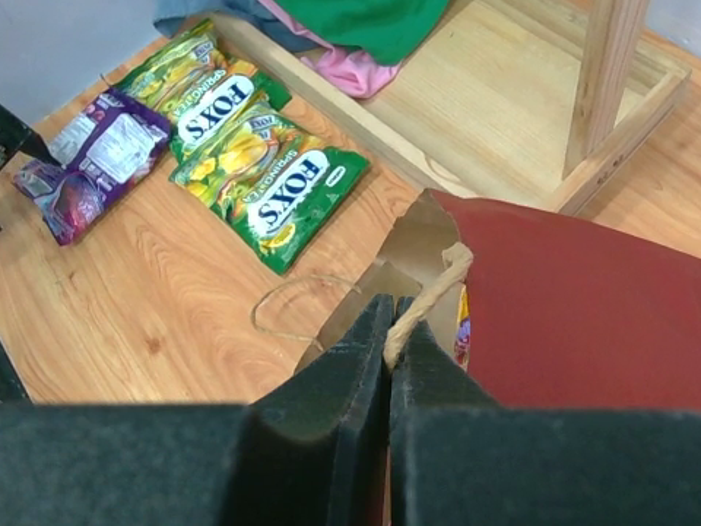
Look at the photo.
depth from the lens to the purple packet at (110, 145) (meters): 0.600
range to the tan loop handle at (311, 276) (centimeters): 53.4
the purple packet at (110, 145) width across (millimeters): 154
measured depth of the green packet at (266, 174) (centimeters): 55.9
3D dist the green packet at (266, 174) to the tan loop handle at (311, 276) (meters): 0.113
